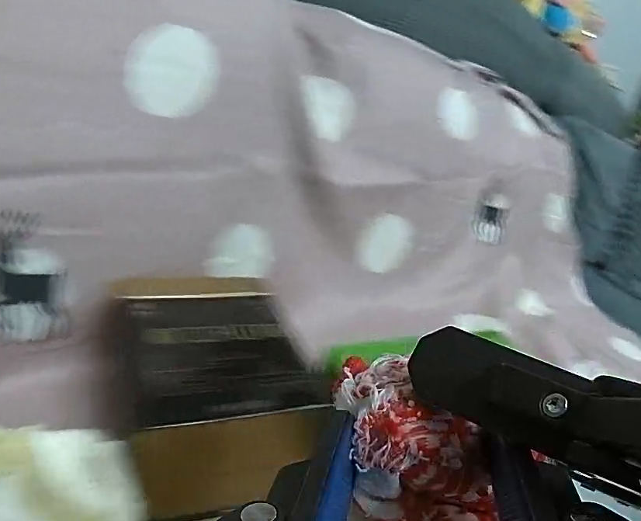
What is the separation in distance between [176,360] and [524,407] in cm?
22.5

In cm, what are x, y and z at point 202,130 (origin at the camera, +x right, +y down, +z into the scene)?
(-9.7, -10.3, 36.6)

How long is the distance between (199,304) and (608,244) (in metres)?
1.106

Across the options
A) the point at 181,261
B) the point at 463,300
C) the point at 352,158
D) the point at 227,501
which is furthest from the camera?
the point at 463,300

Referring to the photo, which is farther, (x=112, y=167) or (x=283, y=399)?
(x=112, y=167)

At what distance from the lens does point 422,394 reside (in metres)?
0.096

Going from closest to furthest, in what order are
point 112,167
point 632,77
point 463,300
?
point 112,167, point 463,300, point 632,77

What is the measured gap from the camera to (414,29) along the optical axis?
64.8cm

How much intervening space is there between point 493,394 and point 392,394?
0.030 meters

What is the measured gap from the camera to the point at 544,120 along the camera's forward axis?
755mm

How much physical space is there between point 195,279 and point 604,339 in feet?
2.104

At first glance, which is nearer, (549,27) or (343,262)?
(343,262)

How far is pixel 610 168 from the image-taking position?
99.0 cm

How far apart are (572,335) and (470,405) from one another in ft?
2.169

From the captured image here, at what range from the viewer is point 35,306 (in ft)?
1.011

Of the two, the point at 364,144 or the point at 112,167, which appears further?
the point at 364,144

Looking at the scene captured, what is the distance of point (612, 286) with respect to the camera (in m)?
1.004

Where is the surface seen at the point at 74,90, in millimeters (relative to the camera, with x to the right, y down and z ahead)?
(-177, -119, 289)

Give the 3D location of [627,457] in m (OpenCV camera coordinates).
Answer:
(0.049, 0.032, 0.061)

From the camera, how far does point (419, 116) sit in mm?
535

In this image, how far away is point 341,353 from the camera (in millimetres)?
352

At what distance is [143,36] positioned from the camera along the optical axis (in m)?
0.312

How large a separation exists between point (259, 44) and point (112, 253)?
0.687ft
